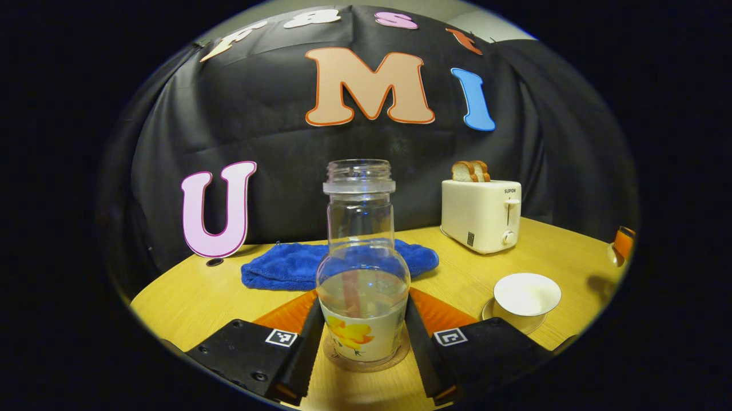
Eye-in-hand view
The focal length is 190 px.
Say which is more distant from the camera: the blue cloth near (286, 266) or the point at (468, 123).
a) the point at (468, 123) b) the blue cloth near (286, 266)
a
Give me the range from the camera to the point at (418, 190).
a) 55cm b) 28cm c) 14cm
a
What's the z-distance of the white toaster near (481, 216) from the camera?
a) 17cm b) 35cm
b
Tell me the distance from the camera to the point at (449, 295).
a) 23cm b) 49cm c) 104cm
a
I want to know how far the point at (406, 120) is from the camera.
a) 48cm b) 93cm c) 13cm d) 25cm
a
